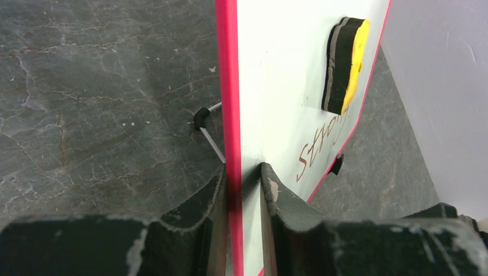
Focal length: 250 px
Operator: What's your best estimate of how long the eraser at 345,63 is in millimetres? Digits only.
Robot: 73
Operator: Which object lies further away from the lens, the whiteboard at 288,86 or the eraser at 345,63?
Robot: eraser
